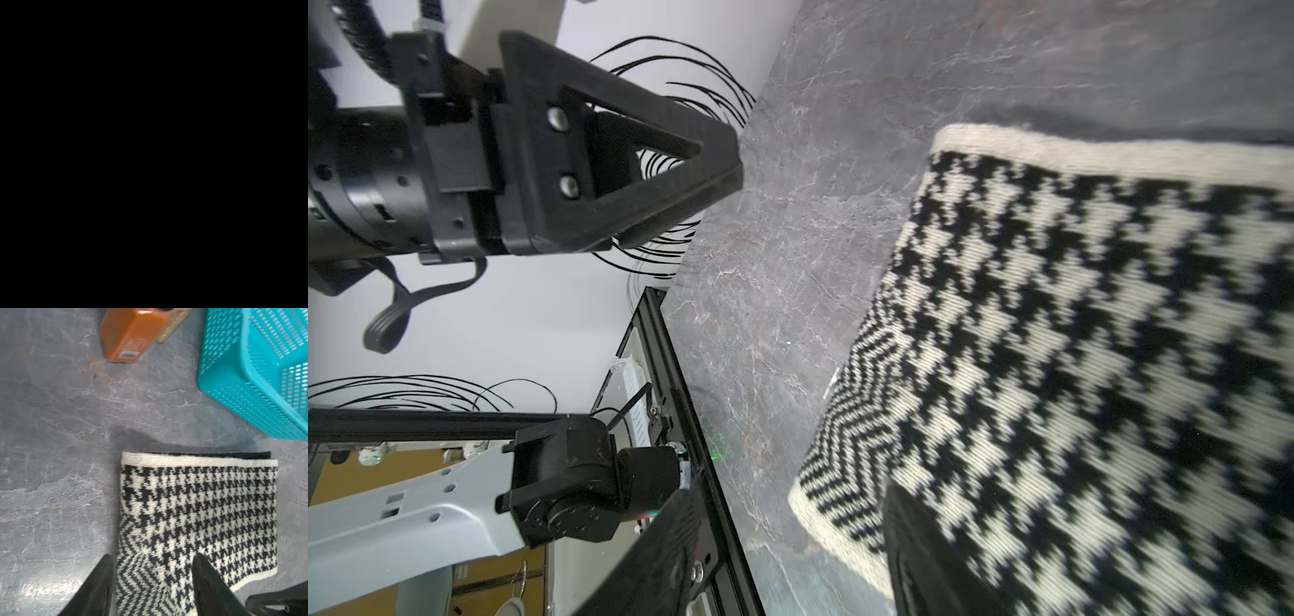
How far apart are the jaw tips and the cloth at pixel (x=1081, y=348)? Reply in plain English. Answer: The distance from the fingertips to the cloth at pixel (x=1081, y=348) is 13.8 centimetres.
